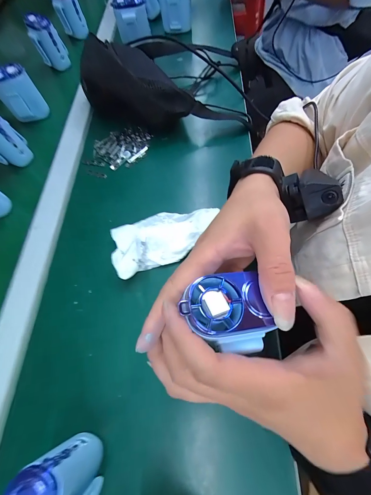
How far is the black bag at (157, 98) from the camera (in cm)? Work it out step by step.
Endpoints: (81, 70), (249, 125)
Actual size: about 32.2 cm
Size in the image = sqrt((249 - 81)^2 + (125 - 70)^2) = 177 px
Focal length: about 230 px
Distance = focal length * actual size / size in the image = 230 * 32.2 / 177 = 41.8 cm
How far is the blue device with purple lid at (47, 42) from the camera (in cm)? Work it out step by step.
Endpoints: (30, 13), (65, 70)
Actual size: about 15.0 cm
Size in the image = sqrt((65 - 30)^2 + (70 - 13)^2) = 67 px
Distance = focal length * actual size / size in the image = 230 * 15.0 / 67 = 51.5 cm
